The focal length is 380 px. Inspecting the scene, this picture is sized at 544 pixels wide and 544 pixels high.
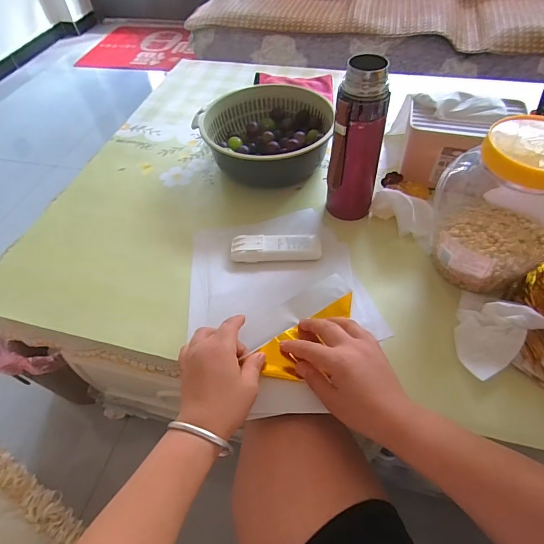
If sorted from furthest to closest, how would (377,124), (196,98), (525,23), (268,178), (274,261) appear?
(525,23)
(196,98)
(268,178)
(274,261)
(377,124)

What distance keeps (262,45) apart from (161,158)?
827mm

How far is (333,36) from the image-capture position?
3.899 ft

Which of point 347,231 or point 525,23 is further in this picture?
point 525,23

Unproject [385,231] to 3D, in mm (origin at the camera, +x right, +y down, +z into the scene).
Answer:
(168, -60, 560)

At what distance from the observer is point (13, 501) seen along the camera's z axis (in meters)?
0.511

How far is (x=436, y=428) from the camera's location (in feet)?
1.093

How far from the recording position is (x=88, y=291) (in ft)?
1.737

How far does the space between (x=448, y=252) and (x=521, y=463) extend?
22.7 cm

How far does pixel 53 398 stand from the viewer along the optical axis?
0.934 meters

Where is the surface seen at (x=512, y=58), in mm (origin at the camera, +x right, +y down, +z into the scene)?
(721, -640, 1136)

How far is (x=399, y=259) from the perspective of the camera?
53.1 cm

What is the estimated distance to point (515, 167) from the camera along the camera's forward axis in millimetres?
361

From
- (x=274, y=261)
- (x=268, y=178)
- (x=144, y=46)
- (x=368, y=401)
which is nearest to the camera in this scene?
(x=368, y=401)

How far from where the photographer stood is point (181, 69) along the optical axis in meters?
0.915

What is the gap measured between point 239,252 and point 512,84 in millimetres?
487

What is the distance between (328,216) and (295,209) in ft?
0.177

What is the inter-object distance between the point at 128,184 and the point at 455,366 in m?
0.577

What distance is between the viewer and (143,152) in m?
0.720

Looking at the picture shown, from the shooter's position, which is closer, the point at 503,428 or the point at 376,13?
the point at 503,428

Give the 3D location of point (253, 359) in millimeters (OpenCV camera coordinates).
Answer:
(-21, 97, 419)

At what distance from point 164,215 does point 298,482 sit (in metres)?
0.430

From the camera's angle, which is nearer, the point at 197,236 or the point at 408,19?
the point at 197,236
